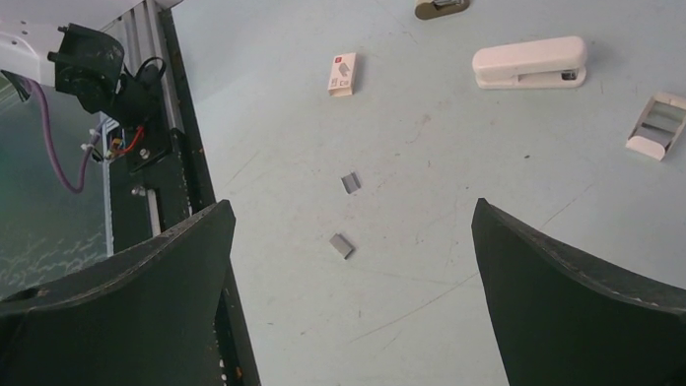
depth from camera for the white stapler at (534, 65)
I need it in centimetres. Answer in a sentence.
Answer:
In camera coordinates, the white stapler at (534, 65) has a depth of 40.8cm.
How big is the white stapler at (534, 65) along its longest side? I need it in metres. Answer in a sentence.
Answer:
The maximum extent of the white stapler at (534, 65) is roughly 0.102m.
